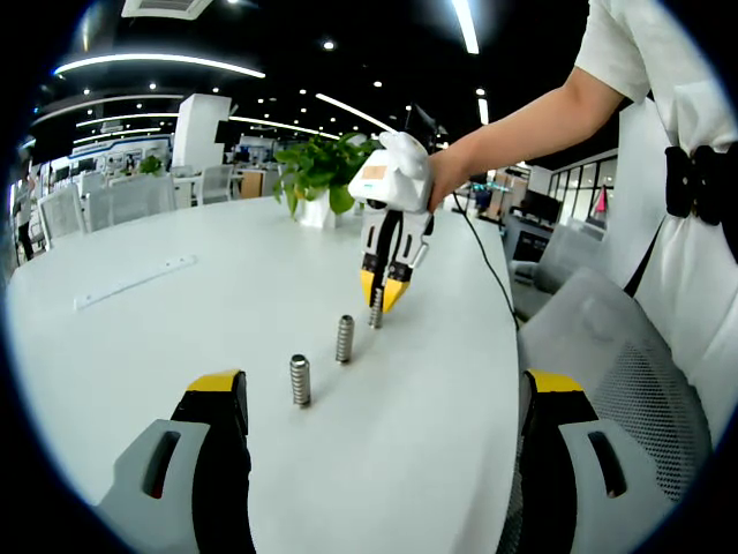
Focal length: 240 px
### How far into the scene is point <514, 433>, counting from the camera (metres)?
0.175 m or so.

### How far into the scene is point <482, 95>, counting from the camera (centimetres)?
Somewhere near 334.3 cm.

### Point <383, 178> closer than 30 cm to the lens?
Yes

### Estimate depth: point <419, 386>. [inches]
Looks like 9.2 in.

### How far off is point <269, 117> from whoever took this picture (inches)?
About 204.0 in.

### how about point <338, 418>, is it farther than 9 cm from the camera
Yes

